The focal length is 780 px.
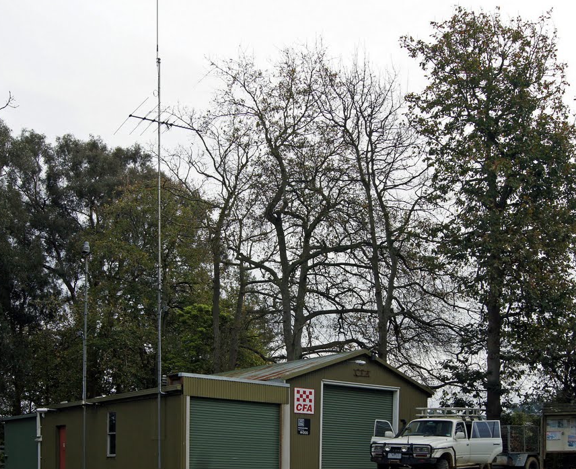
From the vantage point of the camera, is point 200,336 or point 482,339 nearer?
point 482,339

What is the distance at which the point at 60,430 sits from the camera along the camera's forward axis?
2801cm

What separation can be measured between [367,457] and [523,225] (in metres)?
9.50

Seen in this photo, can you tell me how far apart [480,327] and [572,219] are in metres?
5.14

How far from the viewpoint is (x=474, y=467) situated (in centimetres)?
2142

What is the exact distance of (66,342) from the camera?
44334mm

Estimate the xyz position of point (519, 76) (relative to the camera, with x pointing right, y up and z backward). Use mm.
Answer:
(8176, 5593, -27654)

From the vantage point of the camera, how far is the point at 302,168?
106 ft

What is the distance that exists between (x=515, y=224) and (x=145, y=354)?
24.6 m

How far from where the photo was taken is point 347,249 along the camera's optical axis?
106ft

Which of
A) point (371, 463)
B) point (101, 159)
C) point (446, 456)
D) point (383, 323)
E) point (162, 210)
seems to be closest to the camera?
point (446, 456)

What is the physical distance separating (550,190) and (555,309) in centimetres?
414

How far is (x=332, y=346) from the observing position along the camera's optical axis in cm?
3228

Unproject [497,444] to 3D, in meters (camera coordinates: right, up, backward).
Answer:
(6.01, -6.02, -22.31)

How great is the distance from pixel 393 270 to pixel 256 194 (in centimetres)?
683

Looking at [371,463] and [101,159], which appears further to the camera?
[101,159]

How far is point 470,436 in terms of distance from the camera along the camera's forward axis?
21.2 m

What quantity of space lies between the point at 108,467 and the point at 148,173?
32161 mm

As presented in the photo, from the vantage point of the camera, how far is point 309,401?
23.9 m

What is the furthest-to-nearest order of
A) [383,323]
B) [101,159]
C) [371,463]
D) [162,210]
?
[101,159] → [162,210] → [383,323] → [371,463]

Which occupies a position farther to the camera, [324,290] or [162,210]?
[162,210]

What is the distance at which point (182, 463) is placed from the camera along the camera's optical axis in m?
20.2

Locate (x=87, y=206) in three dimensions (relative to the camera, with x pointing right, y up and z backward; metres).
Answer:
(-13.71, 1.89, -53.25)
